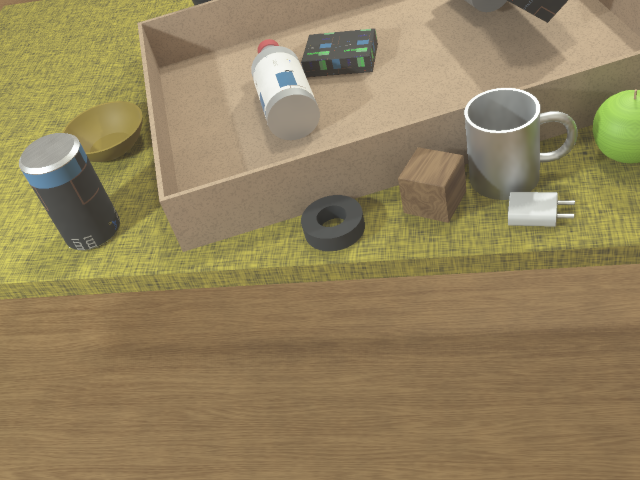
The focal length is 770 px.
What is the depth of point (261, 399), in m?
1.665
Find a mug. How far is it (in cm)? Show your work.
Pixel: (512, 149)
Edges: (467, 144), (574, 144)
Size in the image = 574 − 467 = 107 px
Actual size ≈ 10.9 cm
Distance = focal length × actual size ÷ size in the image = 770 × 10.9 ÷ 107 = 78.4 cm
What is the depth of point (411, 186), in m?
0.776
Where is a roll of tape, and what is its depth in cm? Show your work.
Pixel: (336, 233)
Edges: (303, 230), (362, 215)
Size in the image = √((362 − 303)² + (230 − 215)²) = 61 px
Actual size ≈ 6.3 cm
Distance = focal length × actual size ÷ size in the image = 770 × 6.3 ÷ 61 = 79.5 cm
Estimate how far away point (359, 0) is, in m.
1.121
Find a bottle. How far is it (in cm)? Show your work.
Pixel: (284, 92)
Edges: (259, 98), (306, 80)
Size in the image = √((306 − 259)² + (98 − 80)²) = 50 px
Actual size ≈ 6.0 cm
Distance = focal length × actual size ÷ size in the image = 770 × 6.0 ÷ 50 = 92.4 cm
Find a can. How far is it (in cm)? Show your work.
Pixel: (70, 190)
Edges: (39, 138), (103, 244)
Size in the image = √((103 − 39)² + (244 − 138)²) = 124 px
Actual size ≈ 13.3 cm
Distance = focal length × actual size ÷ size in the image = 770 × 13.3 ÷ 124 = 82.6 cm
